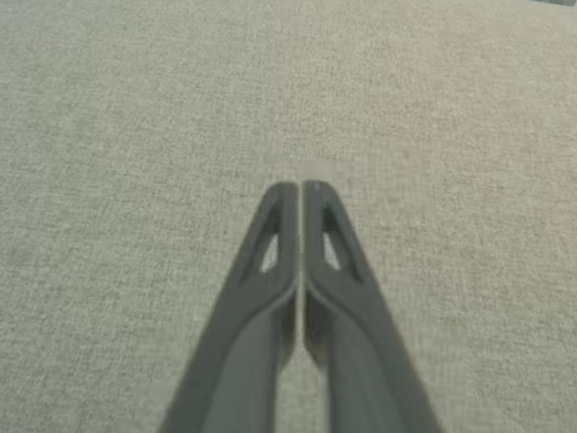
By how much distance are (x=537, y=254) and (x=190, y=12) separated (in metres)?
0.22

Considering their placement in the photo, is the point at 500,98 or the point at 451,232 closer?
the point at 451,232

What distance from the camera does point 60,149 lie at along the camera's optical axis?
22.1 centimetres

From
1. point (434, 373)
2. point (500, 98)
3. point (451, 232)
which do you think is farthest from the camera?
point (500, 98)

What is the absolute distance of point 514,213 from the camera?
221 mm

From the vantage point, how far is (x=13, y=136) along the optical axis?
0.22m

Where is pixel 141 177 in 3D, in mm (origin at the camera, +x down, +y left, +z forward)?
(-15, 55, 214)

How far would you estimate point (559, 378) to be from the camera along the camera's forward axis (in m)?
0.18

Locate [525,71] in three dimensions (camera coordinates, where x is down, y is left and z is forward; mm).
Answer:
(-79, -129, 302)

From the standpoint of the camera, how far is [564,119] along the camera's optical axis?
271 millimetres

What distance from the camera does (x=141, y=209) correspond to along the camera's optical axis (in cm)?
20.3

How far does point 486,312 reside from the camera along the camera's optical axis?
189 mm

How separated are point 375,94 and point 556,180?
3.51 inches

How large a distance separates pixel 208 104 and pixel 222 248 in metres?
0.08

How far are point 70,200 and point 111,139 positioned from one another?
3.6 centimetres

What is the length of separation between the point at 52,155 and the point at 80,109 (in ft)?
0.10

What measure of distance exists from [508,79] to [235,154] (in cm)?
15.9

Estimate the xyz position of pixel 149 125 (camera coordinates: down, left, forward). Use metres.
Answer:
(-0.039, 0.058, 0.236)

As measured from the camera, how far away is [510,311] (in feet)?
0.62

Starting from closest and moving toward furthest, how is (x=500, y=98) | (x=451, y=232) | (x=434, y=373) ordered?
(x=434, y=373)
(x=451, y=232)
(x=500, y=98)

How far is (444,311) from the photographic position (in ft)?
0.61

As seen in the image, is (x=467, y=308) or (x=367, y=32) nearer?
(x=467, y=308)
